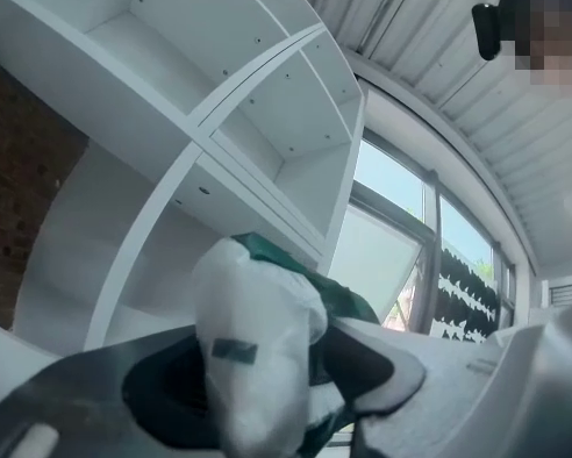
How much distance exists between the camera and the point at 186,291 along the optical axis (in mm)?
348

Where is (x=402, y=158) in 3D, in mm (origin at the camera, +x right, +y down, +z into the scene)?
(1033, -613, 1351)

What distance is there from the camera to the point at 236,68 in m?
0.322

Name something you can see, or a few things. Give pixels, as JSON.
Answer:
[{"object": "pack", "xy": [255, 359]}]

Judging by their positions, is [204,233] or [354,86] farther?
[354,86]

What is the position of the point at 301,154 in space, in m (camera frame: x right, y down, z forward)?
(0.051, -0.235, 0.527)

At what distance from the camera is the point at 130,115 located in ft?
0.409

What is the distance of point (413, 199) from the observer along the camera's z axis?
1309 mm

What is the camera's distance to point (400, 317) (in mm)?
1095

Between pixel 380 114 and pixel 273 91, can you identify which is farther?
pixel 380 114

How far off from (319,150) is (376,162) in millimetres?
1074

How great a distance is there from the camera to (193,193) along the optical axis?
219 millimetres

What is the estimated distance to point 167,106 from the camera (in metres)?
0.121

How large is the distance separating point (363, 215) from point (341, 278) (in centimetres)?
44.1

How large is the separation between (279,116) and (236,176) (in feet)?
1.153

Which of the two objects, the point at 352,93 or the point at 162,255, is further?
the point at 352,93

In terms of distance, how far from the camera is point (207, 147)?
0.505 ft

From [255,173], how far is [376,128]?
1.531m
